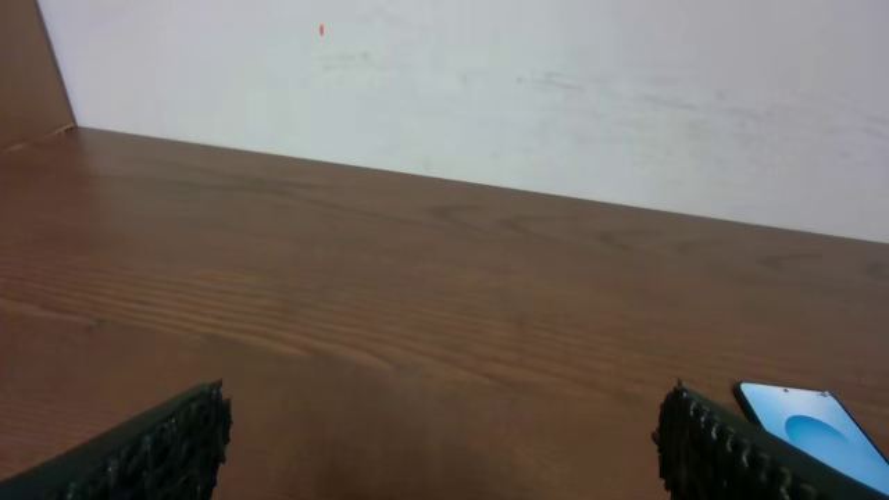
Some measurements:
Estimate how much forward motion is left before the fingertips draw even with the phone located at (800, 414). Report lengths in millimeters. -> 165
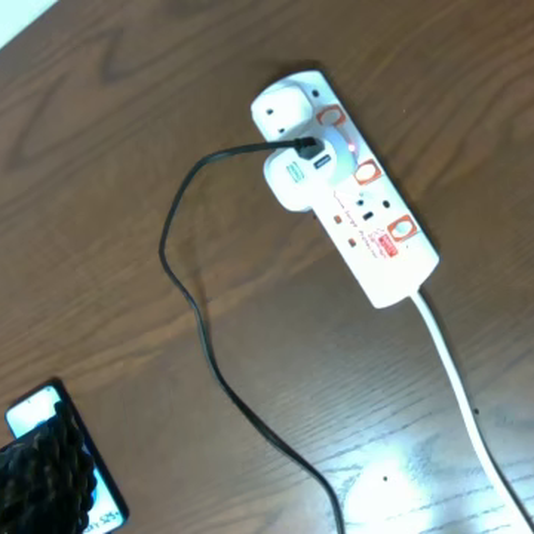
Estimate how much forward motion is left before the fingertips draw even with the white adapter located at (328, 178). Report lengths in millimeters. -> 284
